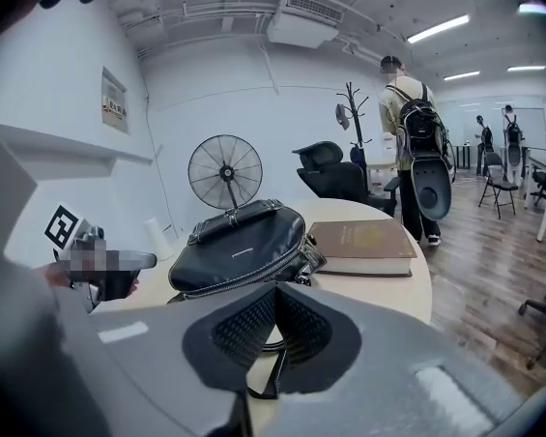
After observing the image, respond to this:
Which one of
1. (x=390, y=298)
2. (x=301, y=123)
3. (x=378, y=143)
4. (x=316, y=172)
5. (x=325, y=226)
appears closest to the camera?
(x=390, y=298)

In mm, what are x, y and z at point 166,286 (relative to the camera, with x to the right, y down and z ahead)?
(-306, 198, 349)

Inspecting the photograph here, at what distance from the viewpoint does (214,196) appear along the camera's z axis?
1.476 meters

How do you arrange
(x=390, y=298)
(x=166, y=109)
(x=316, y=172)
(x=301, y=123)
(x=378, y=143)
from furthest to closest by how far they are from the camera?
(x=378, y=143)
(x=301, y=123)
(x=166, y=109)
(x=316, y=172)
(x=390, y=298)

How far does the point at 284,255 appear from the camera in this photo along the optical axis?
0.198 m

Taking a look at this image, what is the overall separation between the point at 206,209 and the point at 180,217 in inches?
12.75

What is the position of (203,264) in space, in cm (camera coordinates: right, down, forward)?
(-11.6, 7.7, 22.6)

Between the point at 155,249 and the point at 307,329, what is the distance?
0.664 meters

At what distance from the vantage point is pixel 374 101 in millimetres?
2116

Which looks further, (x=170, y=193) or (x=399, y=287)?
(x=170, y=193)

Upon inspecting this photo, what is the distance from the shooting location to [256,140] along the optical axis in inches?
66.22

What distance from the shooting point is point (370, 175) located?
2507 millimetres

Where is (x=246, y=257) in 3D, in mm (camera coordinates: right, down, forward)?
(-41, 62, 224)

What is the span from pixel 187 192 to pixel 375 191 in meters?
3.256

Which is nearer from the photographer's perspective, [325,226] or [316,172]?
[325,226]

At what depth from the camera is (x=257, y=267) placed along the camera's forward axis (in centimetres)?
19.4

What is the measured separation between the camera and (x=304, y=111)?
1.793 m

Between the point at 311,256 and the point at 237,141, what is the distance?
4.776 ft

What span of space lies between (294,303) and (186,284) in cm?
17.8

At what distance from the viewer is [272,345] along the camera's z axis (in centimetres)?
15.9

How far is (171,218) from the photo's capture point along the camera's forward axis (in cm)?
151.4

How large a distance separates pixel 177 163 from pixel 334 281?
6.090 feet

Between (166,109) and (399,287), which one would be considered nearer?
(399,287)
